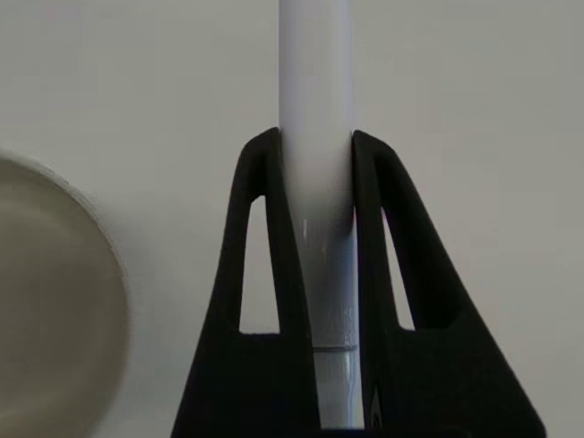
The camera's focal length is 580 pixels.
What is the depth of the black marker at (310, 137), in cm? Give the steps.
Physical size ≈ 1.4 cm
Edge pixels: (282, 138), (351, 137)
Apparent size = √((351 − 282)² + (138 − 137)²) = 69 px
Distance from the camera = focal length × physical size ÷ apparent size = 580 × 1.4 ÷ 69 = 11.8 cm
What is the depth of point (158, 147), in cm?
25.2
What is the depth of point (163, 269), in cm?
24.7
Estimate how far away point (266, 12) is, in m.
0.268
